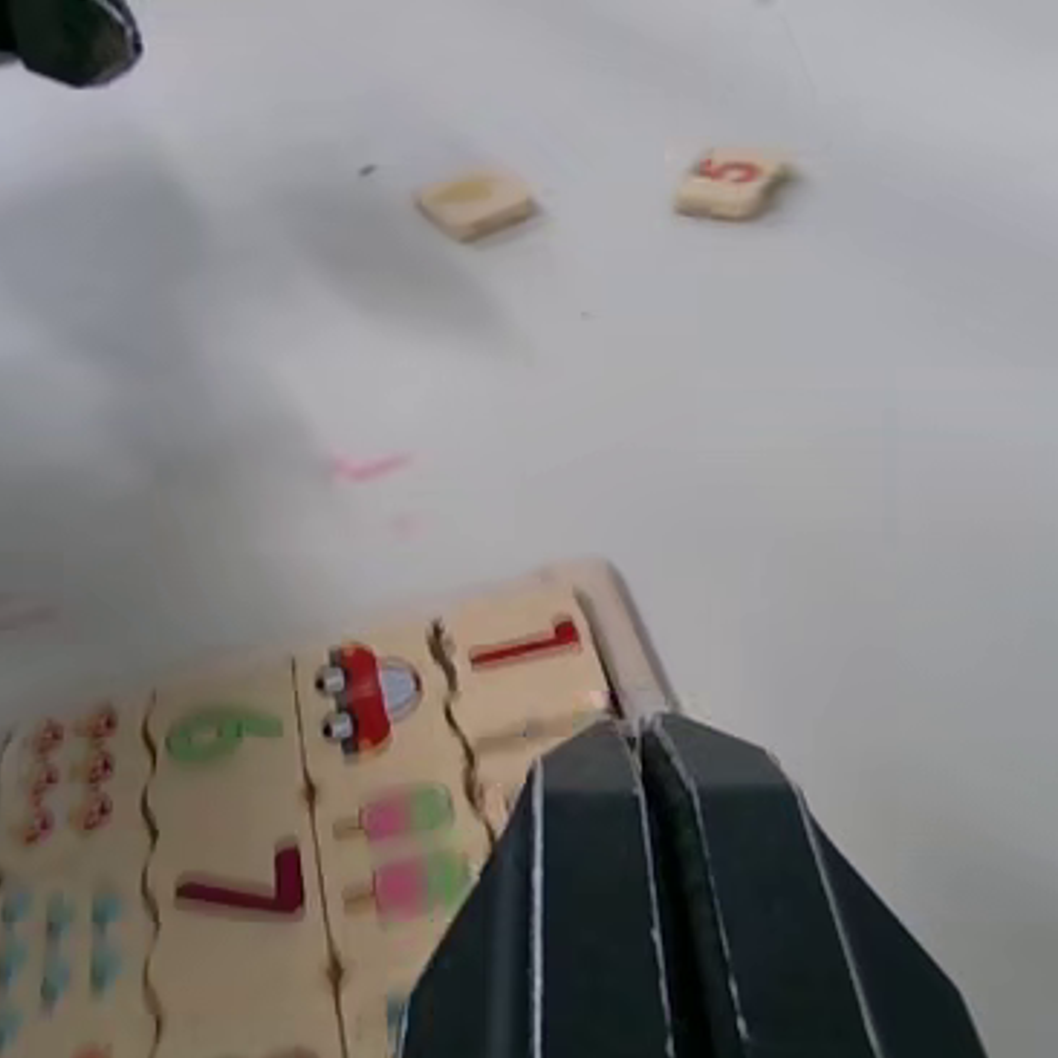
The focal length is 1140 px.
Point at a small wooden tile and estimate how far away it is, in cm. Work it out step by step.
Pixel: (472, 206)
Endpoints: (430, 222), (525, 186)
Span in pixels = √((525 - 430)² + (222 - 186)²) = 102 px
Actual span ≈ 3.2 cm
Distance from the camera = focal length · actual span / span in pixels = 1140 · 3.2 / 102 = 35.8 cm
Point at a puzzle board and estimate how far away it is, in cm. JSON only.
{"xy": [241, 848], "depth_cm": 18.9}
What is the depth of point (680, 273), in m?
0.310
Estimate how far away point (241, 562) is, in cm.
25.0
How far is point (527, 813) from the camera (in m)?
0.077
